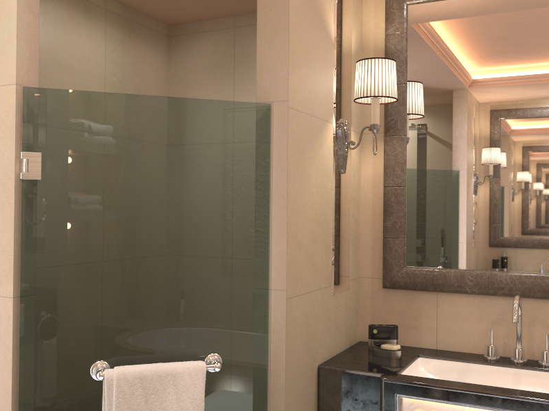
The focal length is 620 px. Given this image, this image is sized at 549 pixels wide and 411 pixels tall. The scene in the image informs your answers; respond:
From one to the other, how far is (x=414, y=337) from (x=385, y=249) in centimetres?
40

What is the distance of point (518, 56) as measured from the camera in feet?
8.00

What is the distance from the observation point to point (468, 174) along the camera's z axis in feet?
8.27

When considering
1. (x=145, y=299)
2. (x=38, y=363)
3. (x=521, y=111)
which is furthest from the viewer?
(x=145, y=299)

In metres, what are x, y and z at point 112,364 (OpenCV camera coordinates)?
(-1.26, 1.24, 4.79)

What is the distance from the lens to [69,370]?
4.70 meters

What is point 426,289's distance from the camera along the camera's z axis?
2577mm

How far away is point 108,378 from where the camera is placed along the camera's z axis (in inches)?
71.8

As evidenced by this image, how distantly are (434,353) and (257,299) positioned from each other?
1949 mm

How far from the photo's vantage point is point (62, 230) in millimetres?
4987

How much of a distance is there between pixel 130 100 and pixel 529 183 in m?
3.80

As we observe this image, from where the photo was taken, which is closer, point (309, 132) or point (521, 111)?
point (309, 132)

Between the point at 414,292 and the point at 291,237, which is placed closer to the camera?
the point at 291,237

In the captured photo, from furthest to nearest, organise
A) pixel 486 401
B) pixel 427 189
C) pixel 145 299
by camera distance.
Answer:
1. pixel 145 299
2. pixel 427 189
3. pixel 486 401

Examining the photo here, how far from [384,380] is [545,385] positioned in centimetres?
64

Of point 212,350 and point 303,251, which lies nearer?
point 303,251

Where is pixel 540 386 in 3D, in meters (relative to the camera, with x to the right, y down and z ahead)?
(0.98, 0.67, 2.28)

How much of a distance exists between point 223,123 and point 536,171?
3.28m

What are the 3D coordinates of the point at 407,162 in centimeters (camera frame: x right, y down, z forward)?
(57, -18, 263)

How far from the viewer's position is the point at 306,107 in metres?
2.19

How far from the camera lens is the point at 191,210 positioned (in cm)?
518

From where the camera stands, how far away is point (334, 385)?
2258 millimetres

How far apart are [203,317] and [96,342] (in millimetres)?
844
